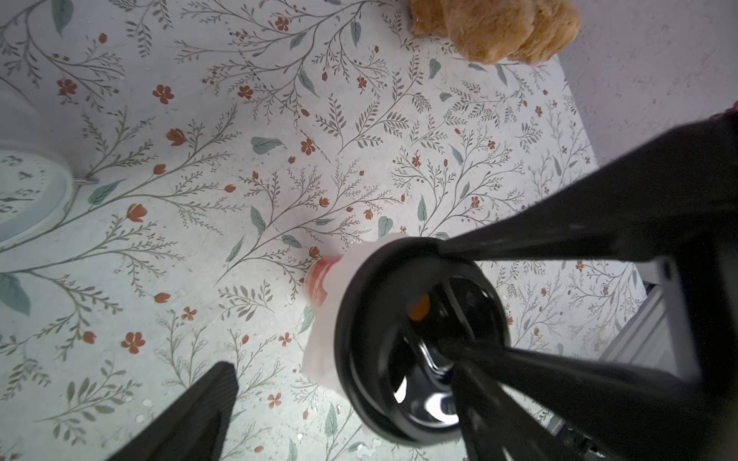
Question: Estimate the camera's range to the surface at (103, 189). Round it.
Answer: 22 centimetres, roughly.

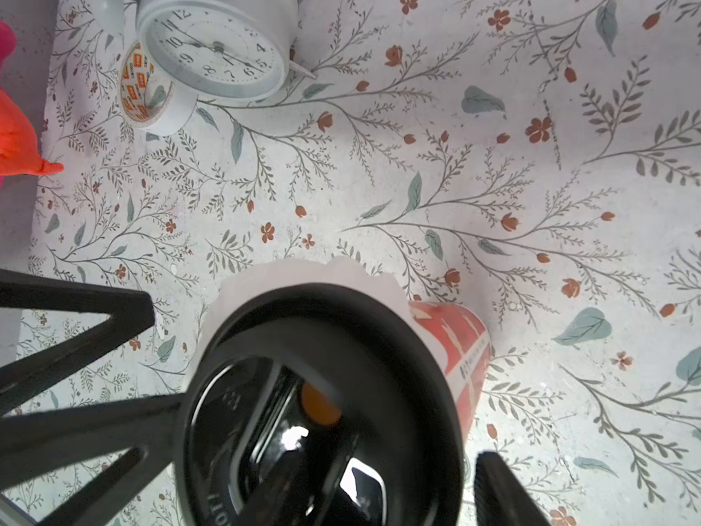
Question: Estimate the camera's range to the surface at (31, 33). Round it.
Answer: 55 centimetres, roughly.

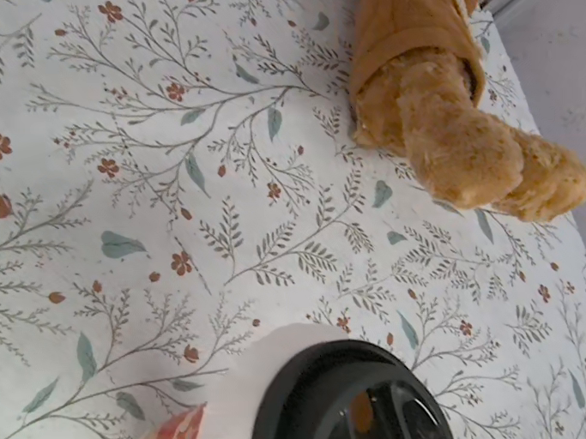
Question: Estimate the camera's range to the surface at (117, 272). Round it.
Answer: 36 centimetres, roughly.

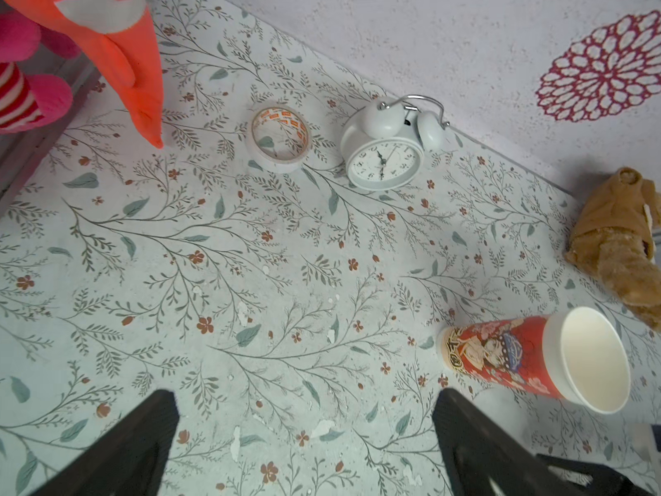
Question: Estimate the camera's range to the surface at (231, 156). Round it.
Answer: 37 centimetres, roughly.

